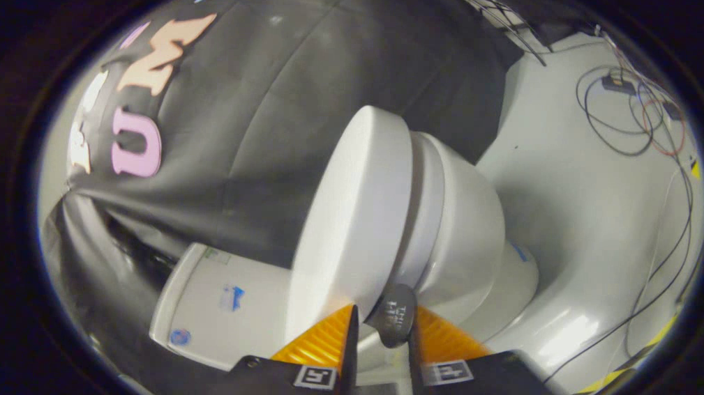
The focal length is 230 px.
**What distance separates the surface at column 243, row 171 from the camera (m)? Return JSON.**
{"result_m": 0.693}

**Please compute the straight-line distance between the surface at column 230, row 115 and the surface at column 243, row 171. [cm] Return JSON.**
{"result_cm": 21.9}

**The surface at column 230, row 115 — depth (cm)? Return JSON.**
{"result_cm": 59.5}

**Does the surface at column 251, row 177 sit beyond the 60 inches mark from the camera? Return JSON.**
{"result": false}

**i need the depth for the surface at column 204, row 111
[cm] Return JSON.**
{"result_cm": 57.6}

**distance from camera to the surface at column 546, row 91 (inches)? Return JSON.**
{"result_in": 19.1}

